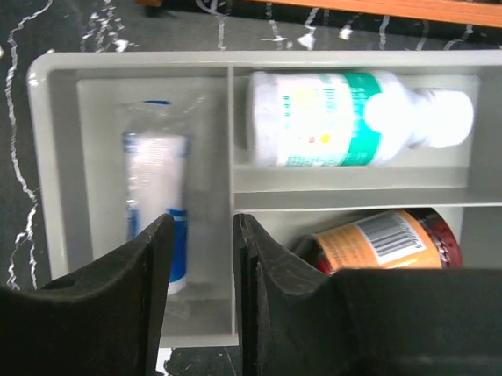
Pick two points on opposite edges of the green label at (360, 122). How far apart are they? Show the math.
Real span ≈ 4.1 cm
Edges: (360, 165), (362, 73)
Span in the image = √((362 - 360)² + (165 - 73)²) = 92 px
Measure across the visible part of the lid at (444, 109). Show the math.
Real span ≈ 2.7 cm
Edges: (444, 89), (444, 147)
Span in the image = 147 - 89 = 58 px
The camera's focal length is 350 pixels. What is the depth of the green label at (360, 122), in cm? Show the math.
Distance from the camera = focal length × real span / span in the image = 350 × 4.1 / 92 = 15.6 cm
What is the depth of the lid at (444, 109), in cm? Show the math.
Distance from the camera = focal length × real span / span in the image = 350 × 2.7 / 58 = 16.3 cm
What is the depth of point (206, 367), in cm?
21.8
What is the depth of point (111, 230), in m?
0.20
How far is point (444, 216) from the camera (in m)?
0.20
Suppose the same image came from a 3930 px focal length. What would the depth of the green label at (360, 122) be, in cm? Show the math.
Distance from the camera = focal length × real span / span in the image = 3930 × 4.1 / 92 = 175.1 cm
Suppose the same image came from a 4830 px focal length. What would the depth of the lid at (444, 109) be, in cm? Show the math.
Distance from the camera = focal length × real span / span in the image = 4830 × 2.7 / 58 = 224.8 cm
